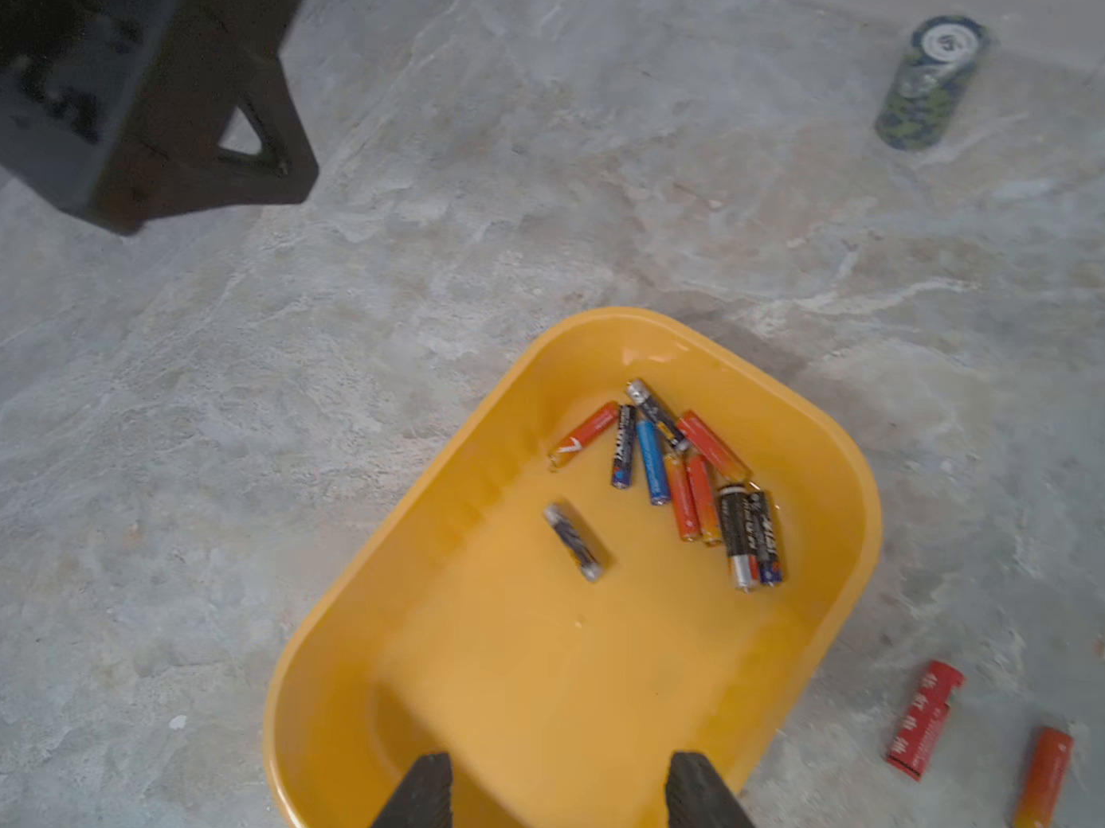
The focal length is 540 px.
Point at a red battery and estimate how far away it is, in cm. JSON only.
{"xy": [924, 718], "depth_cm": 23.1}
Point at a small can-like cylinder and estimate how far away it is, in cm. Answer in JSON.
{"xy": [626, 410], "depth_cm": 29.0}
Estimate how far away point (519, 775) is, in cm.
25.6
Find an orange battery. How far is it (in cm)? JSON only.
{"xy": [1052, 755], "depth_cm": 22.4}
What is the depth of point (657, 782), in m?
0.247
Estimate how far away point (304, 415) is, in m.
0.343
